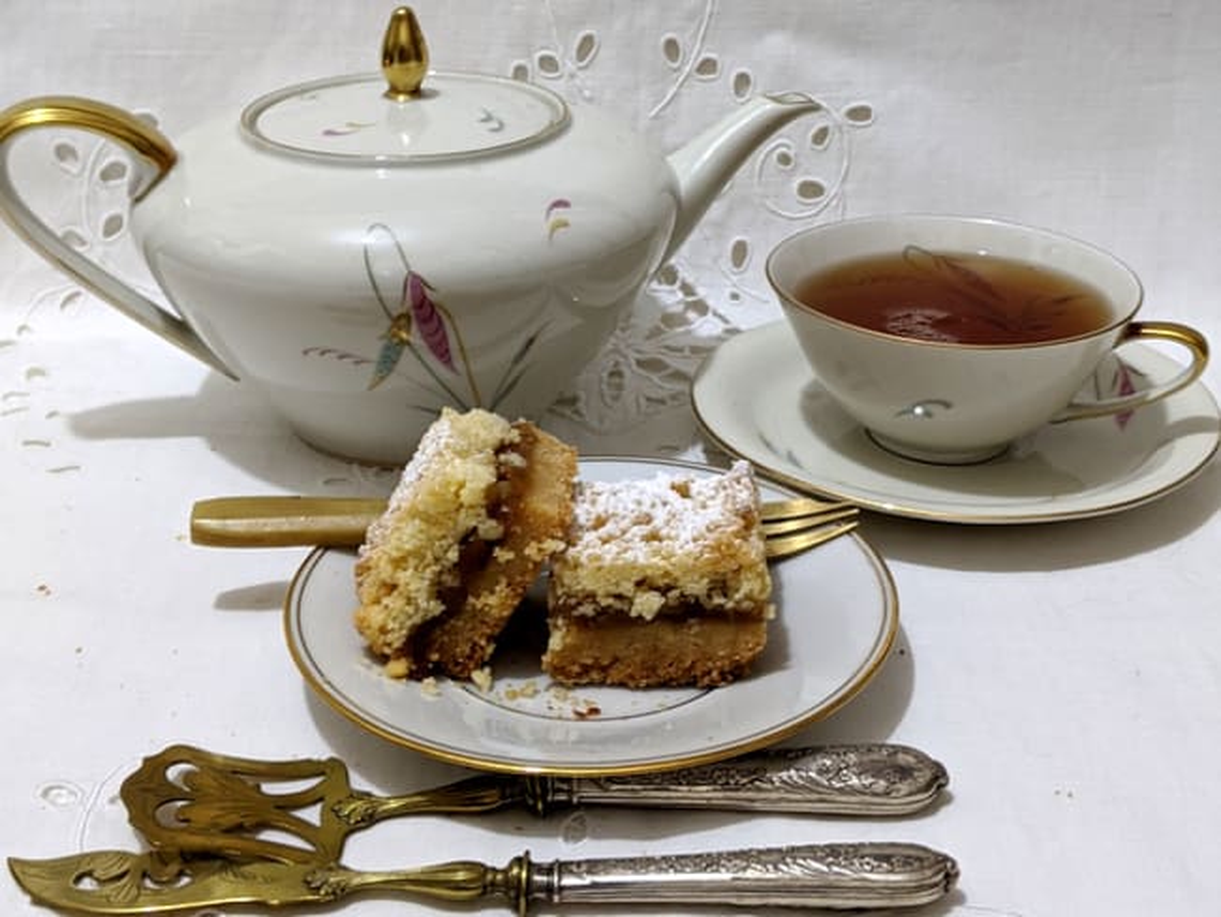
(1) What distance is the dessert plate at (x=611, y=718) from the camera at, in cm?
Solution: 45.6 cm
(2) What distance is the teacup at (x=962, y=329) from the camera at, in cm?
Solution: 55.4 cm
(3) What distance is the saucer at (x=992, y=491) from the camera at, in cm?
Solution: 55.4 cm
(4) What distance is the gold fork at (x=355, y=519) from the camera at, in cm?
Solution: 49.9 cm
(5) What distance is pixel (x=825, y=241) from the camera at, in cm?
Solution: 58.9 cm
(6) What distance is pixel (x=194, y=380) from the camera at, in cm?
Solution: 64.8 cm
